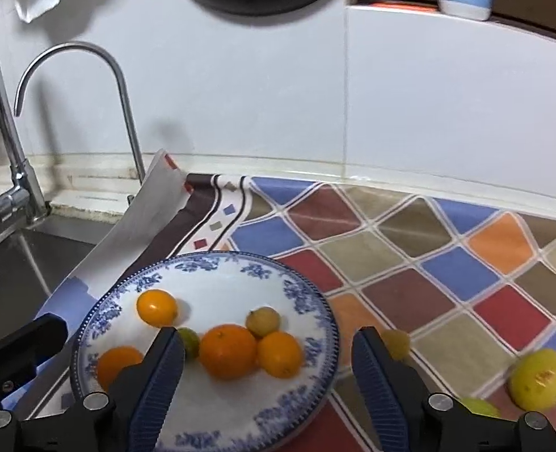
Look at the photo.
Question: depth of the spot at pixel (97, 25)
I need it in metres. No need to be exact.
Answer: Roughly 0.39 metres.

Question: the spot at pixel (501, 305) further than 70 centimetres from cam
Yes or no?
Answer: No.

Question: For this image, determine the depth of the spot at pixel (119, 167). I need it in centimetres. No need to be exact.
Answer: Roughly 50 centimetres.

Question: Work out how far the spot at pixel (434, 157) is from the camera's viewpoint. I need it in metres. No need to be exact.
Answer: Roughly 0.37 metres.

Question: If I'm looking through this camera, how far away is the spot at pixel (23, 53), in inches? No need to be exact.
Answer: Roughly 17 inches.

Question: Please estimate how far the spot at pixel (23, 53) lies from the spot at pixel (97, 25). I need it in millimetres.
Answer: Roughly 201 millimetres.

